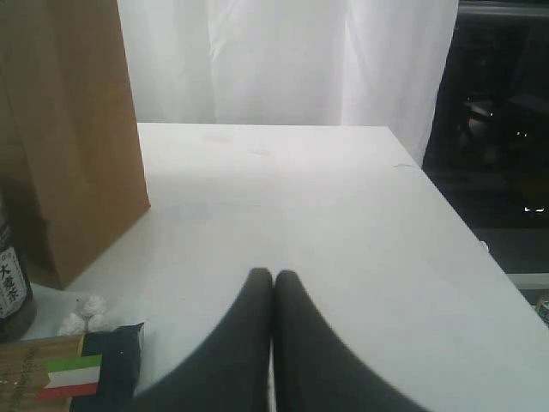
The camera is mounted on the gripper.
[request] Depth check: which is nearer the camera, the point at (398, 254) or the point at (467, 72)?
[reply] point at (398, 254)
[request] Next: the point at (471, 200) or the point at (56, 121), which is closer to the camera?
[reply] point at (56, 121)
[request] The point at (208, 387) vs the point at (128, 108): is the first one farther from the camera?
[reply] no
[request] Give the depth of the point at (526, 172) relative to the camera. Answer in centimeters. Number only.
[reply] 179.0
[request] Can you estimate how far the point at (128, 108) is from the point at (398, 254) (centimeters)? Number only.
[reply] 30.4
